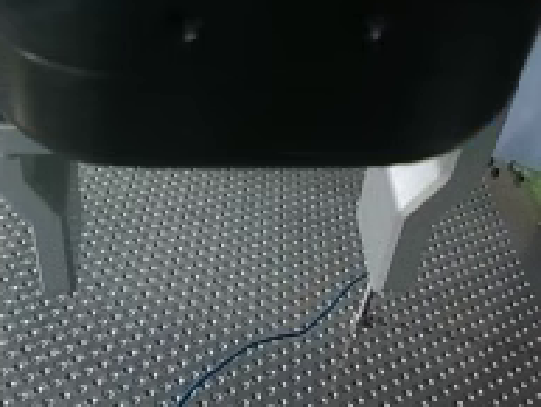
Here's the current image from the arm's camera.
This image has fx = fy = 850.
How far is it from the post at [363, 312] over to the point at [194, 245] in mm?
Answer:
168 millimetres
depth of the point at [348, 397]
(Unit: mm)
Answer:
669 millimetres
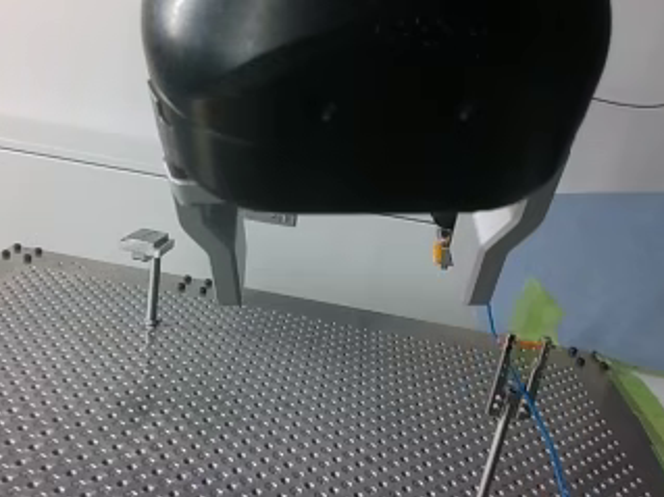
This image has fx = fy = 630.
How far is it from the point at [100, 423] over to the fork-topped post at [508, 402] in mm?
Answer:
335 millimetres
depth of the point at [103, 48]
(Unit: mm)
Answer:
1492 millimetres
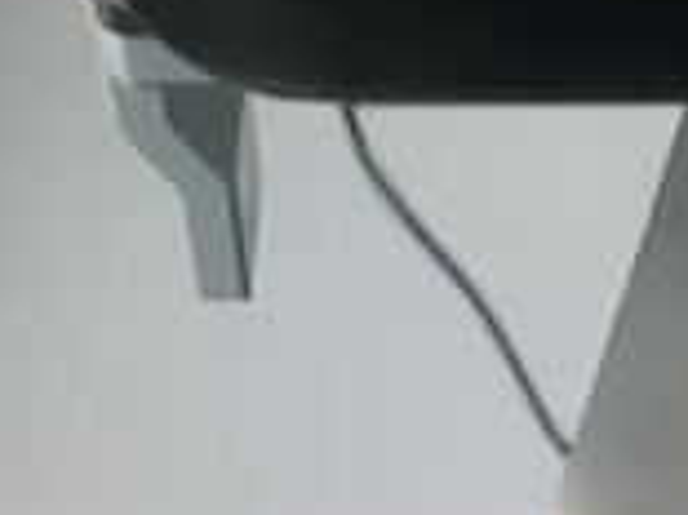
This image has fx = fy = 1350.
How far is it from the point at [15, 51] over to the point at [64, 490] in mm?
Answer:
544 millimetres
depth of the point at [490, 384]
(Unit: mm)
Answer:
1168 millimetres
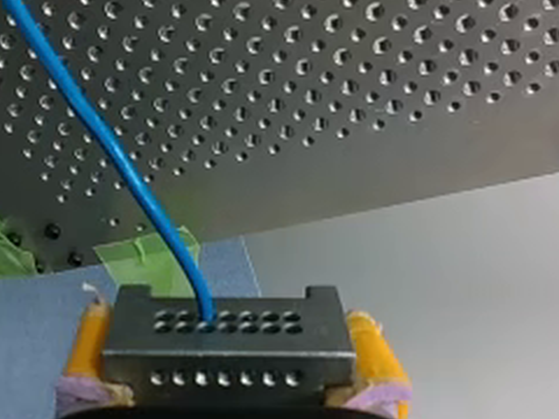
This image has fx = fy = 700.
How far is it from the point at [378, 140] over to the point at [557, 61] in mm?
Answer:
98 millimetres
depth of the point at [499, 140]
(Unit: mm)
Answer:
412 millimetres
